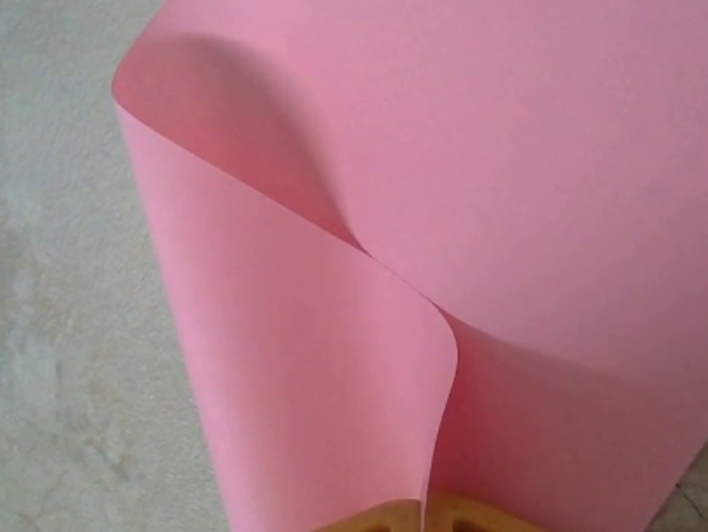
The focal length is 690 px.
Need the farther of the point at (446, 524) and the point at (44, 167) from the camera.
the point at (44, 167)
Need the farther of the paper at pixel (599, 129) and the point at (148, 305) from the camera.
the point at (148, 305)
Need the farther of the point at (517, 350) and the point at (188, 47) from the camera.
the point at (188, 47)
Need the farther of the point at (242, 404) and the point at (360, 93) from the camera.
the point at (242, 404)
